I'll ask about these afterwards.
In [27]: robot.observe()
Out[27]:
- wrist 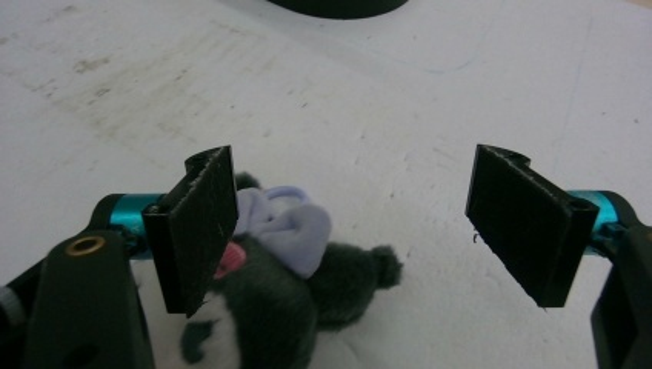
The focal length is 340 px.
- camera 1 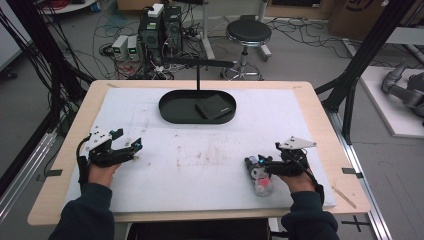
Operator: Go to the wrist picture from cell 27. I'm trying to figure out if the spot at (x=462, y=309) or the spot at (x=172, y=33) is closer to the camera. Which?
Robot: the spot at (x=462, y=309)
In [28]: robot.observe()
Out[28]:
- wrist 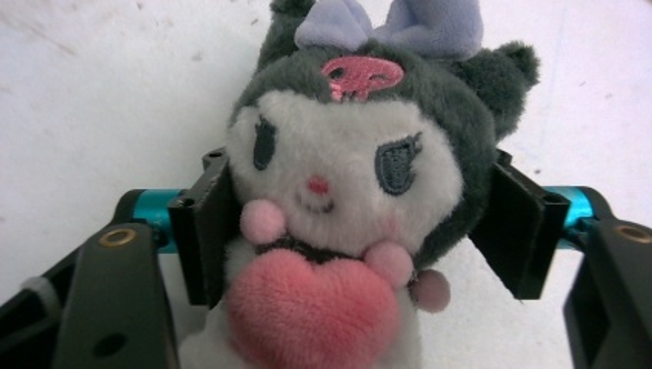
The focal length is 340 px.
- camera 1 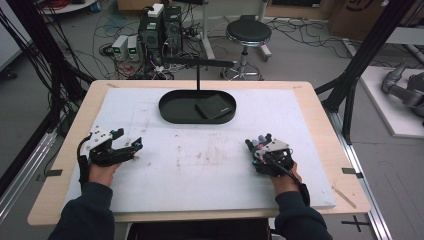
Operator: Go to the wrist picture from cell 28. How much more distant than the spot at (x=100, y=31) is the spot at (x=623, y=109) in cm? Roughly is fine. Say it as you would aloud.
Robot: eight centimetres
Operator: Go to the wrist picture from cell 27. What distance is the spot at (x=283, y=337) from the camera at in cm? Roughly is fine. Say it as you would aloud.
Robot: eleven centimetres
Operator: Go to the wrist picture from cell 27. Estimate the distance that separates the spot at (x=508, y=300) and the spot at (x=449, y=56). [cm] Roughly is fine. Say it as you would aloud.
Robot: eighteen centimetres
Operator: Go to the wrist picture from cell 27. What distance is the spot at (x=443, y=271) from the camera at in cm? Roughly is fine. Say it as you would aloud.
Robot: sixteen centimetres
